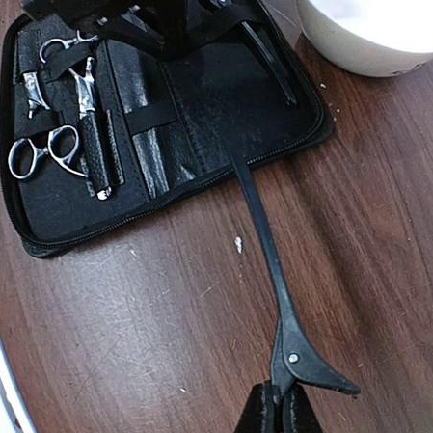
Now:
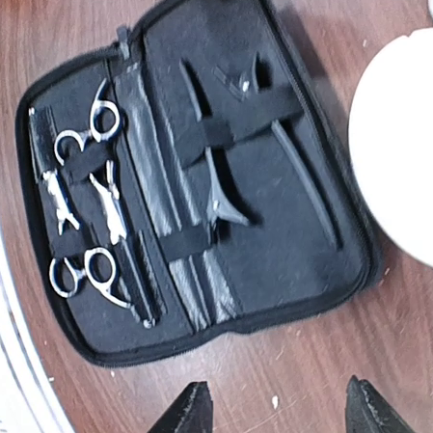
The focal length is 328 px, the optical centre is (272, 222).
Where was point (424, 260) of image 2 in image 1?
[363, 35]
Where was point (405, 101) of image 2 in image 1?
out of view
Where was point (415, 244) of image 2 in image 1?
[353, 24]
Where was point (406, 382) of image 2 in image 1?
[379, 221]
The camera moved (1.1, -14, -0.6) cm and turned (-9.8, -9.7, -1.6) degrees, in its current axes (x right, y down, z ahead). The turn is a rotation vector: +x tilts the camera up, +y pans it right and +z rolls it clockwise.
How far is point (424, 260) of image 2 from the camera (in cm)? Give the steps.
In image 1: (363, 35)
Lens distortion: too large to triangulate
Estimated depth ≈ 12.9 cm
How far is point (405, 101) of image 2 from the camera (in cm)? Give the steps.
In image 1: out of view, so can't triangulate
Estimated depth ≈ 12.9 cm
